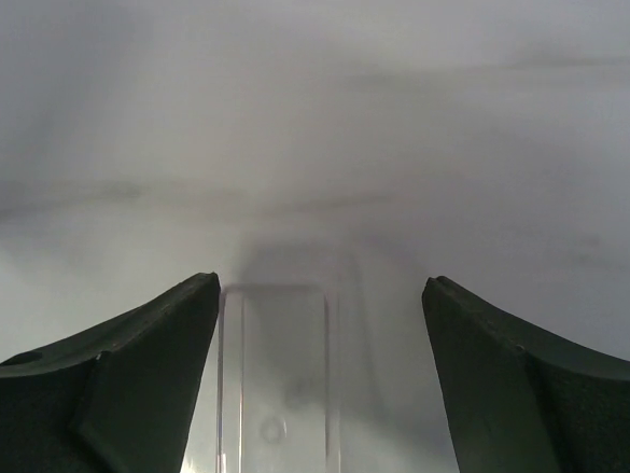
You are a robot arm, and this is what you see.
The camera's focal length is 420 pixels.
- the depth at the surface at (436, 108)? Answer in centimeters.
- 16.2 cm.
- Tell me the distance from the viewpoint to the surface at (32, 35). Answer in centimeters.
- 20.3 cm.
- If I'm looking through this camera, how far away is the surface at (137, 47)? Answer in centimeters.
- 19.1 cm.
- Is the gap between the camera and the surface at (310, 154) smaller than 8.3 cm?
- No.
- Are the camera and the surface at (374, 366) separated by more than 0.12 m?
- Yes.
